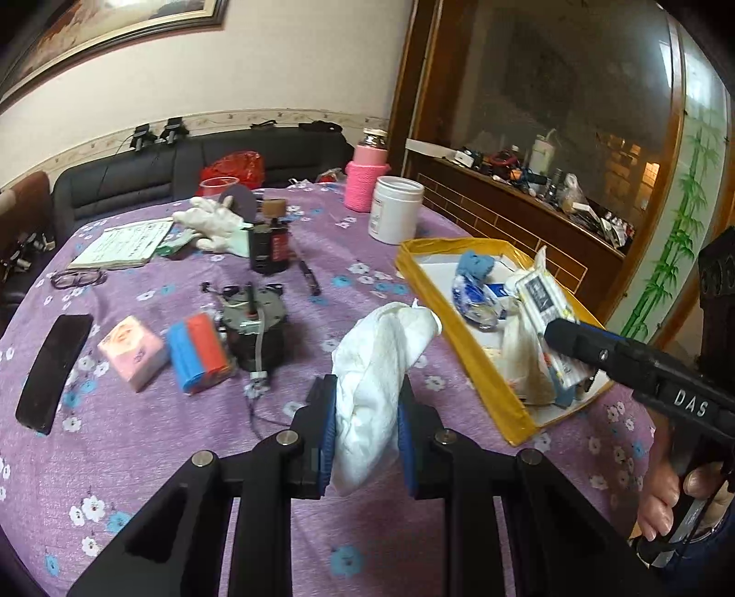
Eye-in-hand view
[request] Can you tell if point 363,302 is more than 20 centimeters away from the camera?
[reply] Yes
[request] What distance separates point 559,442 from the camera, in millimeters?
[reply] Around 210 millimeters
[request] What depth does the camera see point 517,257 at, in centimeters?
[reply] Around 45.2 centimeters
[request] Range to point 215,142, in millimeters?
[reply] Around 1122 millimeters
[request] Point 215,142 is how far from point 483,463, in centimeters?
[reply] Around 161.7 centimeters
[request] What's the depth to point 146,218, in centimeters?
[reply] Around 45.4 centimeters
